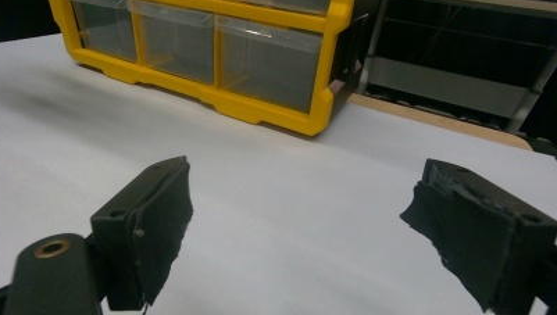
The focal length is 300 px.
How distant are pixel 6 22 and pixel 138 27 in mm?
707

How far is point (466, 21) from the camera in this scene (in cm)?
140.3

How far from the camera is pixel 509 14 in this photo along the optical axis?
133.0 centimetres

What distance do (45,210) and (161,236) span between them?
184mm

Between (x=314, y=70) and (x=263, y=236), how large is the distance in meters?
0.168

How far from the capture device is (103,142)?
283 mm

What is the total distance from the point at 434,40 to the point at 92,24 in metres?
1.542

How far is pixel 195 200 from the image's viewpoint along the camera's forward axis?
23.1 centimetres

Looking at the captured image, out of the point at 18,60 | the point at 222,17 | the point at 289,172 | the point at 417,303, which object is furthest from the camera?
the point at 18,60

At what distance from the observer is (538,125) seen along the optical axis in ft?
5.056

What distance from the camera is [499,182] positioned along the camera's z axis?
0.294 metres

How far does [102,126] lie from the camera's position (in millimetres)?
306

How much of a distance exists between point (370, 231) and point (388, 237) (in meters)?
0.013

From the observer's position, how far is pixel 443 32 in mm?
1460

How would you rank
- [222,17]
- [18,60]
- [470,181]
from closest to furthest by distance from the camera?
[470,181]
[222,17]
[18,60]

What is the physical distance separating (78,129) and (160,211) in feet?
0.912

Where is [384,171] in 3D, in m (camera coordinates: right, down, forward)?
(0.101, 0.013, 0.291)

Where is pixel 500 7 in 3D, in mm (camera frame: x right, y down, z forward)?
(767, -518, 1051)

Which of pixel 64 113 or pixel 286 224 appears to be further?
pixel 64 113

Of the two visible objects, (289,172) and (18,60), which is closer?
(289,172)

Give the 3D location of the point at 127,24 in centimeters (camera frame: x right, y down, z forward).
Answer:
(-18.9, -16.6, 37.1)

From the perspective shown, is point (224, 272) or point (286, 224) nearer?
point (224, 272)

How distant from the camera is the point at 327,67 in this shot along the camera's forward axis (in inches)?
10.97
